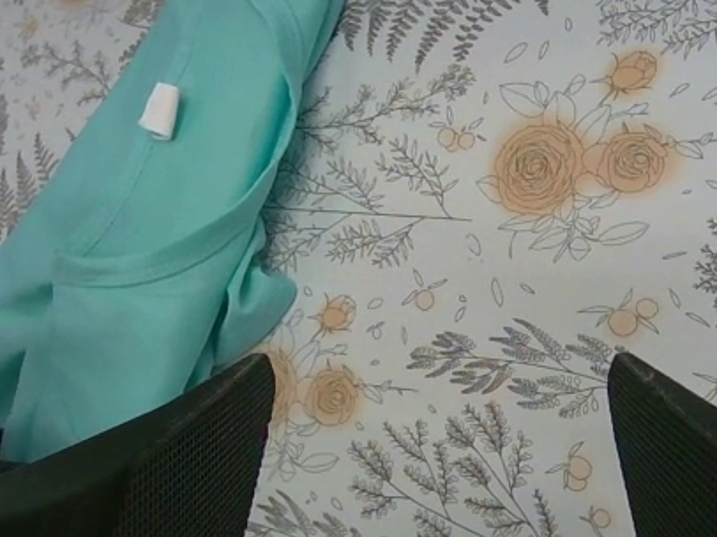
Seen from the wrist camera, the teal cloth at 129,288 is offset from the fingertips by 0.15 m left.
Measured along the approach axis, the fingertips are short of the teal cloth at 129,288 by 0.12 m.
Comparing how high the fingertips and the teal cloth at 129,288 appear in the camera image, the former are lower.
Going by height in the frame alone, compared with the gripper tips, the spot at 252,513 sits lower.
